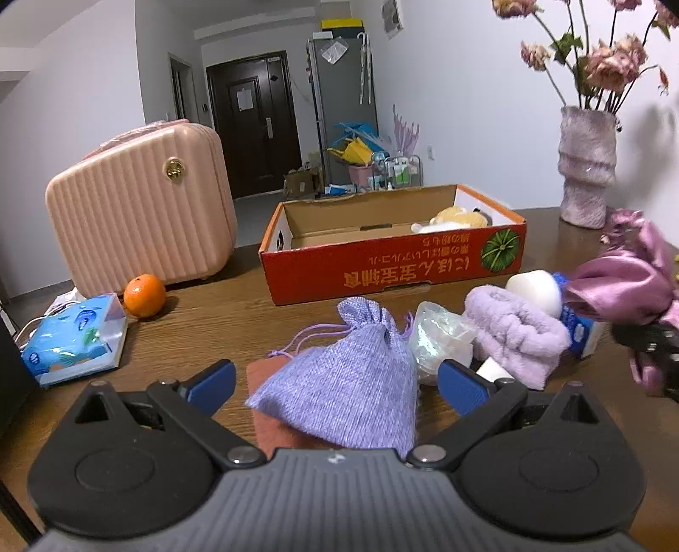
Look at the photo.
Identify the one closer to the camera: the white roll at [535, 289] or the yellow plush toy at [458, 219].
The white roll.
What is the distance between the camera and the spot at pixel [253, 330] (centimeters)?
About 33.7 cm.
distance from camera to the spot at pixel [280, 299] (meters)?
About 0.370 m.
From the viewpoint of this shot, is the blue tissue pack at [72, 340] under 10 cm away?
No.
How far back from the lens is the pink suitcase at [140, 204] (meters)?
About 0.374 m.
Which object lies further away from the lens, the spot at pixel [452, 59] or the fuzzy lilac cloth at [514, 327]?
The spot at pixel [452, 59].
